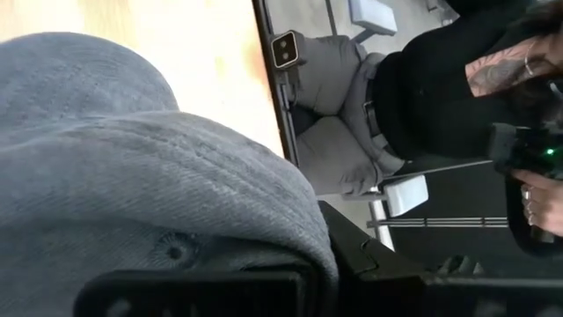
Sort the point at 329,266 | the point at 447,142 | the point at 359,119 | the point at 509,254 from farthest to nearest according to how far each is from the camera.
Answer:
the point at 509,254 → the point at 359,119 → the point at 447,142 → the point at 329,266

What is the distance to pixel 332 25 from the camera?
7.287ft

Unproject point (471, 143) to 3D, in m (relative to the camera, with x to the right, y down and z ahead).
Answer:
(0.432, -0.042, 0.652)

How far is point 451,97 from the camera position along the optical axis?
0.648 m

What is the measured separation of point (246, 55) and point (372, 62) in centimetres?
50.7

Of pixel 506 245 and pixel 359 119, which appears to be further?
pixel 506 245

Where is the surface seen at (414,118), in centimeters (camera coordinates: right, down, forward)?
(32.9, -10.8, 71.4)

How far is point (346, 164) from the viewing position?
781 millimetres

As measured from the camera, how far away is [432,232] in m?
1.683

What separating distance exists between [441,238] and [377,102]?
1266 millimetres

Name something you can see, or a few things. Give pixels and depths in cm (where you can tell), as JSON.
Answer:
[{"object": "top button", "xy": [176, 251]}, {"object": "seated person", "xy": [457, 79], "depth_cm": 63.7}]

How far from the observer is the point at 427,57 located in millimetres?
674

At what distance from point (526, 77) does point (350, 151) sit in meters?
0.402

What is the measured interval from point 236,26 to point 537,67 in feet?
1.907

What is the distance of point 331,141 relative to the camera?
0.776m

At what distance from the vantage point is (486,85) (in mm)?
606

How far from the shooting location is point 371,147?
80.1 cm

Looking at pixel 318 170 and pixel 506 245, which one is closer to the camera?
pixel 318 170
